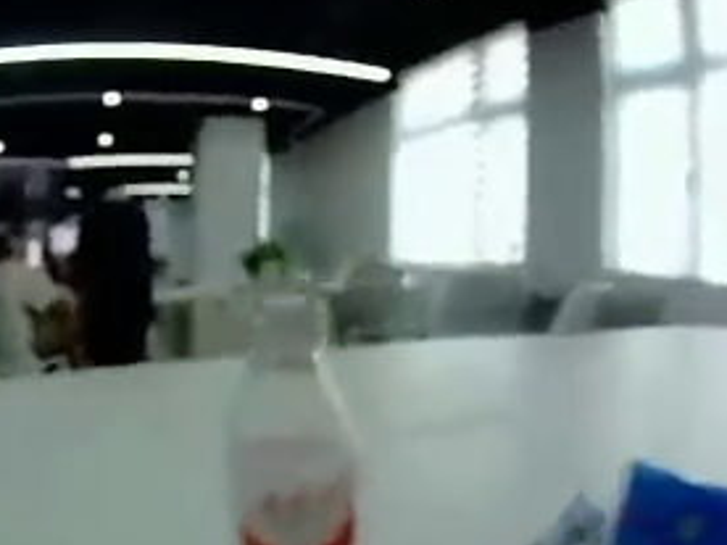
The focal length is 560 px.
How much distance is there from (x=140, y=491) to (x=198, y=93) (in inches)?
213.35

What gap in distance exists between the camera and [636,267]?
9.300 feet

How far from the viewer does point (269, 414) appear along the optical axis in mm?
204

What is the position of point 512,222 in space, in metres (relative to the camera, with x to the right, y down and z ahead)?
(1.002, -0.363, 3.733)

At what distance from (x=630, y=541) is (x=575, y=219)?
3188 millimetres

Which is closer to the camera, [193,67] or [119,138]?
[193,67]

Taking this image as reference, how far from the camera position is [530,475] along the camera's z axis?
469mm

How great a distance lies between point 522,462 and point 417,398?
282mm

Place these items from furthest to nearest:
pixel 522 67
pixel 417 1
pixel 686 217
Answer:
1. pixel 417 1
2. pixel 522 67
3. pixel 686 217

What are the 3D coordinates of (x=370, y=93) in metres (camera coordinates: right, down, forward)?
(0.040, -1.810, 5.433)

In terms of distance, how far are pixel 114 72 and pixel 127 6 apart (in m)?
1.277

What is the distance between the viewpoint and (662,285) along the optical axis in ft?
8.655

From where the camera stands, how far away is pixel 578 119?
319.0 centimetres

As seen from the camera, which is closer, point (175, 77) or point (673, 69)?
point (673, 69)

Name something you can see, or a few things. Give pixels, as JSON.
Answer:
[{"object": "clear water bottle", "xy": [293, 522]}]

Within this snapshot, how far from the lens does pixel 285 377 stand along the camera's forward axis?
0.686 ft

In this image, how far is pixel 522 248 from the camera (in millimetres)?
3598

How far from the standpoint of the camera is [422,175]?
4689 mm
